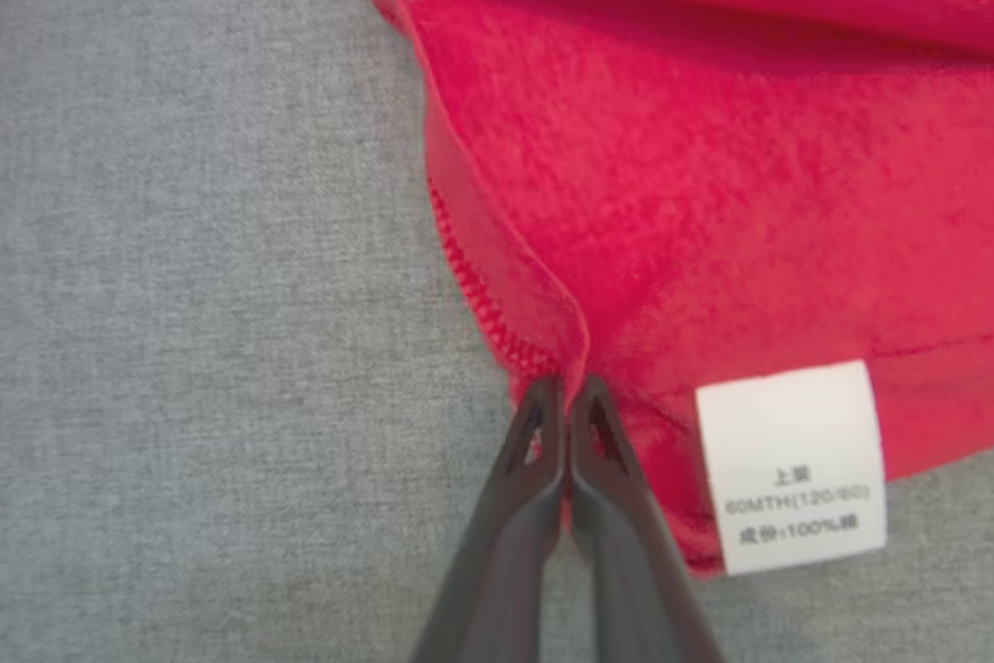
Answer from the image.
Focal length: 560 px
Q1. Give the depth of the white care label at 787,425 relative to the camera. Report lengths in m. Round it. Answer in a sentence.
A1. Along the camera's viewing axis, the white care label at 787,425 is 0.09 m out.

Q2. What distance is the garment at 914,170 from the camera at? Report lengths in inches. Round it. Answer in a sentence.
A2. The camera is separated from the garment at 914,170 by 4 in.

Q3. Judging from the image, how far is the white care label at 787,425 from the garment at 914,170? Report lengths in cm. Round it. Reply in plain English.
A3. Straight-line distance, the white care label at 787,425 to the garment at 914,170: 6 cm.

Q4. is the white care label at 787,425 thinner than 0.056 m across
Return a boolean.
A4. true

